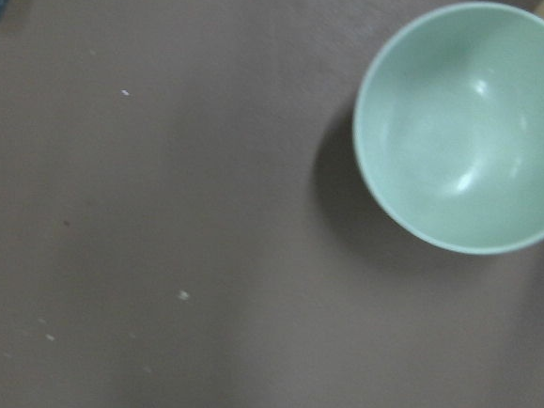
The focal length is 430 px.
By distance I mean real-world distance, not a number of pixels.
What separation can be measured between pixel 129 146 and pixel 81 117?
36 millimetres

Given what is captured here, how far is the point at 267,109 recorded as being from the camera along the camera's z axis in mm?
280

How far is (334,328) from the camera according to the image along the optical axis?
280mm

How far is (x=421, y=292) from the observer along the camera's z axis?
0.281 metres

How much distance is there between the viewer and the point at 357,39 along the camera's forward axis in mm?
281

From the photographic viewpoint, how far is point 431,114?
27.7 cm

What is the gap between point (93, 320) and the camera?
27.7cm

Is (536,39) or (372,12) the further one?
(372,12)

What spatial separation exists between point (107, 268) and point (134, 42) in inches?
5.77

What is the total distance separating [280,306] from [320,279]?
0.031 meters

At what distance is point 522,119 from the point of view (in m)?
0.268

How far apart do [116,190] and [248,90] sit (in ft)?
0.349

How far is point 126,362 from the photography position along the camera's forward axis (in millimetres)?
277

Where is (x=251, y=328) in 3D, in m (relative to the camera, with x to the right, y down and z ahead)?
(-0.013, 0.080, 0.279)

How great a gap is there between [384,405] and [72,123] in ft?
0.884

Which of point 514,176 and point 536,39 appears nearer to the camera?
point 536,39

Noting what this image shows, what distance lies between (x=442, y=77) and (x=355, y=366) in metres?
0.190

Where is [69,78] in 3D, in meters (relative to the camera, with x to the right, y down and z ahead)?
(-0.131, -0.081, 0.277)

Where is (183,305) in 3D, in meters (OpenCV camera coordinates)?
(-0.057, 0.065, 0.278)

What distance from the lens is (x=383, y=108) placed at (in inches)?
10.52
